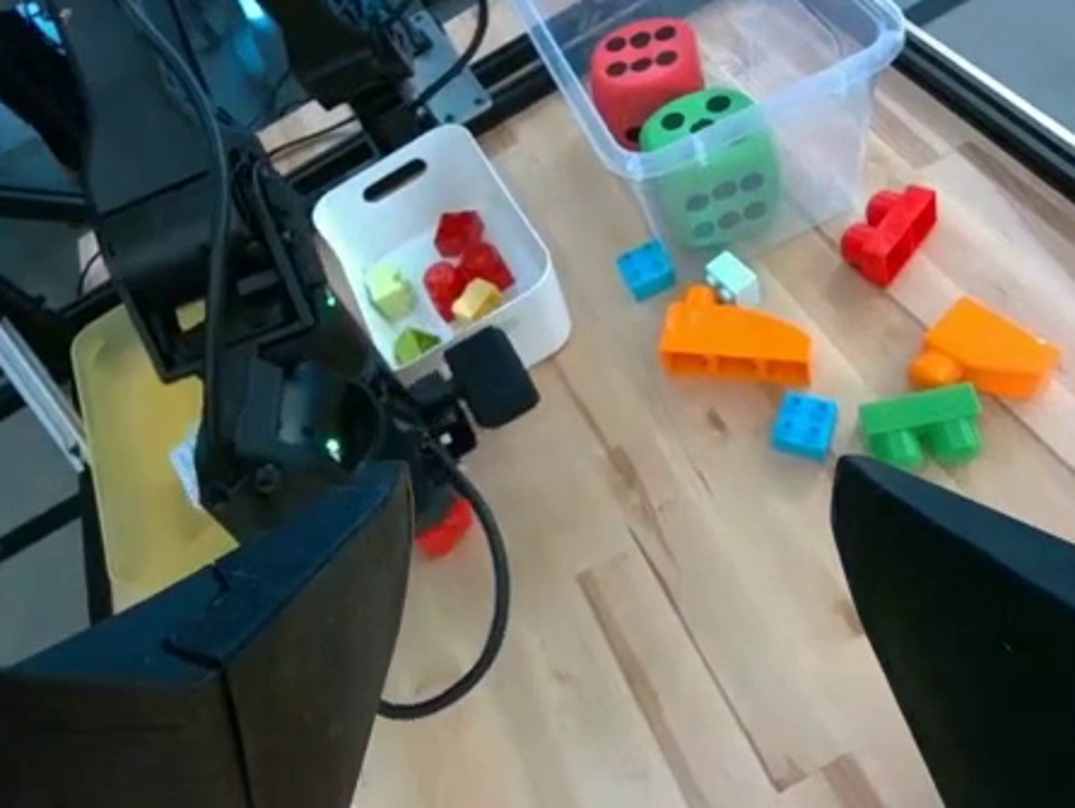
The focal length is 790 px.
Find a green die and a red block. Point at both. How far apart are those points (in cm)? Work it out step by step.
Green die: at (717, 196), depth: about 49.7 cm
Red block: at (883, 242), depth: about 50.3 cm
Gap in the image plane: about 11.2 cm
Depth gap = 50.3 - 49.7 = 0.6 cm
Straight-line distance = sqrt(gap in the image plane^2 + depth gap^2) = sqrt(11.2^2 + 0.6^2) = 11.2 cm
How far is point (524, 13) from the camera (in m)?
0.549
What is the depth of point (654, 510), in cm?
49.3
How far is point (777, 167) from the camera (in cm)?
48.7
